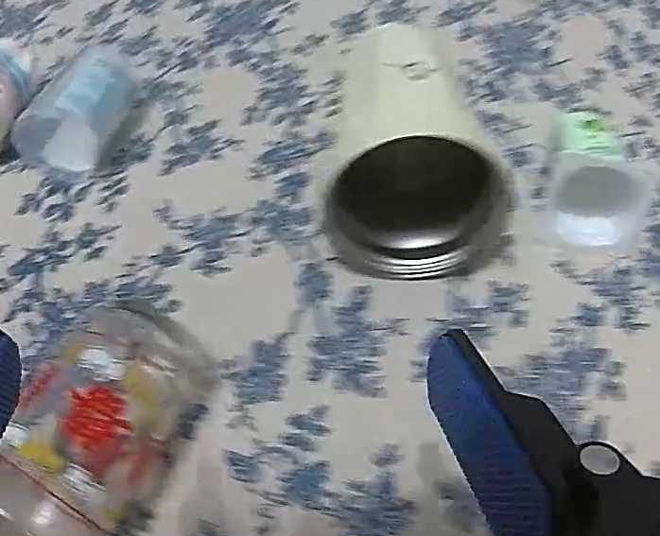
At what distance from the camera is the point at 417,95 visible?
26.4 centimetres

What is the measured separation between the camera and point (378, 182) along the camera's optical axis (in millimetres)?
296

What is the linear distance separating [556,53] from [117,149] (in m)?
0.35

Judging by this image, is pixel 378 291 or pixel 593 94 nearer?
pixel 378 291

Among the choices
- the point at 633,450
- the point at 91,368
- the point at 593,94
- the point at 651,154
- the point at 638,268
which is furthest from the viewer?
the point at 593,94

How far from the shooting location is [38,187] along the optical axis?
34.0 cm

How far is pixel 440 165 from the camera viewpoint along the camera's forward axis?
0.30m

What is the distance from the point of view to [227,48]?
42.5cm

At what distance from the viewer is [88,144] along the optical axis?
326mm

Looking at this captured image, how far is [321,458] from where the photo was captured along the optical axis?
0.25 metres

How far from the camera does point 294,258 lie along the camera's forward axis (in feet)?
1.02

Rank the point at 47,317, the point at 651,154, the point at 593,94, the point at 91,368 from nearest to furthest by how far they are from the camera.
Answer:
the point at 91,368 → the point at 47,317 → the point at 651,154 → the point at 593,94

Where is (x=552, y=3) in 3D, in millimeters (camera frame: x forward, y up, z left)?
(480, 236, -220)

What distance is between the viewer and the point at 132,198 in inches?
13.17

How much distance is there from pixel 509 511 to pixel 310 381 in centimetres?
18.4

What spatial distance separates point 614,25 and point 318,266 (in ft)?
1.25

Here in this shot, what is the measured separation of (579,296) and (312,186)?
166mm

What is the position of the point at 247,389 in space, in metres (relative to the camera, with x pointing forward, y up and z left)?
(0.267, -0.057, 0.037)

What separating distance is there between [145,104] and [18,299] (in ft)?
0.57

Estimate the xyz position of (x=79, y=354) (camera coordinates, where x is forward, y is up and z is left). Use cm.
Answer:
(20.8, -3.5, 9.4)

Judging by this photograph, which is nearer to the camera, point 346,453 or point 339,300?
point 346,453

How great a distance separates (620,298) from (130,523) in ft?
0.88

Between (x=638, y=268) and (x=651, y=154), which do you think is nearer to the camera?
(x=638, y=268)
